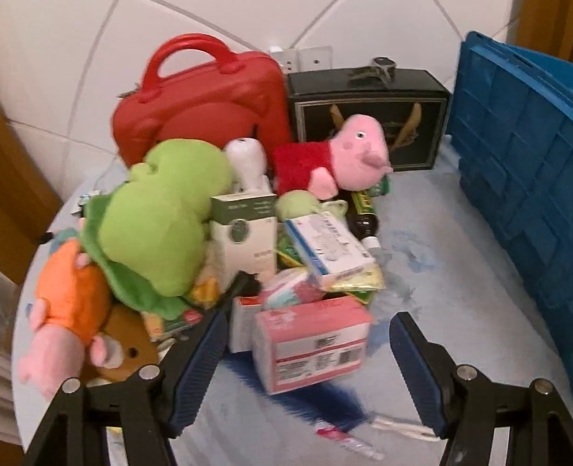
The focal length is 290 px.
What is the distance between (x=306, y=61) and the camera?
59.6 cm

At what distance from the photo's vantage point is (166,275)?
11.47 inches

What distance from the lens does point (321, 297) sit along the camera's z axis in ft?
1.096

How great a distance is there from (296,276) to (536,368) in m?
0.385

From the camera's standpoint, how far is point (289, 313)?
28.4 cm

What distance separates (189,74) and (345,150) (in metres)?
0.267

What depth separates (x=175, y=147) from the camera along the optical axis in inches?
13.23

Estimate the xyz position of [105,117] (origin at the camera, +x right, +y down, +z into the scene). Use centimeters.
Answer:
(-45.9, -29.1, 58.0)

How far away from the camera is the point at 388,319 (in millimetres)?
361

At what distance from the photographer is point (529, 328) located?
30.2cm

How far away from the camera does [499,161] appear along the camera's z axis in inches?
11.94

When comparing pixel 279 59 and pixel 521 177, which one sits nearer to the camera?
pixel 521 177

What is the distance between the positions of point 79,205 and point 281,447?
2.217 ft

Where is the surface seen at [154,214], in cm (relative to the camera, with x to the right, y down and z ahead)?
(-13.5, -1.9, 27.3)

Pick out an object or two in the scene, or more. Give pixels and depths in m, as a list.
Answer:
- table (447,298): 0.362 m
- green plush (161,223): 0.275 m
- pink pig plush (344,155): 0.397 m
- green-and-white box (246,232): 0.342 m
- black case (385,92): 0.396 m
- white carton (328,246): 0.345 m

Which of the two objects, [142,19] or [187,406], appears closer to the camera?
[187,406]

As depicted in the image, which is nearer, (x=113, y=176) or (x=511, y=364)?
(x=511, y=364)

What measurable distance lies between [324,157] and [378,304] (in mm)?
227
